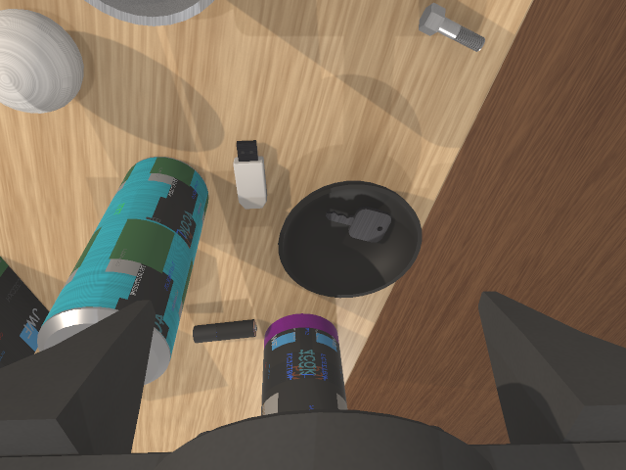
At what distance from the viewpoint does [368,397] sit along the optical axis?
2089mm

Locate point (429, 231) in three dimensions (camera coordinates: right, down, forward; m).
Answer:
(0.397, -0.012, 1.508)

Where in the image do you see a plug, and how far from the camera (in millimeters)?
(249, 175), 277 millimeters

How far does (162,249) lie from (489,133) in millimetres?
1272

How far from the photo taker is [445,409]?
219.3 centimetres

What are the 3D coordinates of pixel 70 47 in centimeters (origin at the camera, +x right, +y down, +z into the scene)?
(-11.6, -9.0, 21.3)

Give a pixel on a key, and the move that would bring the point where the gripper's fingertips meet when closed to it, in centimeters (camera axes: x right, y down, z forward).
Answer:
[364, 223], offset (3.4, -2.6, 18.4)

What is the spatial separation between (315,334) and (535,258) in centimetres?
149.3

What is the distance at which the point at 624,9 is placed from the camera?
43.77 inches

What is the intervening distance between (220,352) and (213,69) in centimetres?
24.7

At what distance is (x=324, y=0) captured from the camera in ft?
0.749

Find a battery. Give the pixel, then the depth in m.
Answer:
(224, 331), 0.359 m

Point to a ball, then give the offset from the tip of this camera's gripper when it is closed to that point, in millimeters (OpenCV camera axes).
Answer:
(37, 63), offset (-124, -95, 80)

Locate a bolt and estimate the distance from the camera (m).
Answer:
(448, 27), 0.230 m

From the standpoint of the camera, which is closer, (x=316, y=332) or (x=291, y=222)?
(x=291, y=222)

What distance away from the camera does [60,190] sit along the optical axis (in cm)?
28.7

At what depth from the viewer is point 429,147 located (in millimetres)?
282

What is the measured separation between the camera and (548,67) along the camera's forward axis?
118.9 cm

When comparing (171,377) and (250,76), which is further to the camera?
(171,377)

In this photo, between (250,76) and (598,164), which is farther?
(598,164)

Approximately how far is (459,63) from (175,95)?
162 millimetres

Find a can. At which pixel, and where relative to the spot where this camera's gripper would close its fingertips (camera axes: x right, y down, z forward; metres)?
(137, 258), offset (-0.080, -0.008, 0.079)

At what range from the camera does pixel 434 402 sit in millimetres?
2150
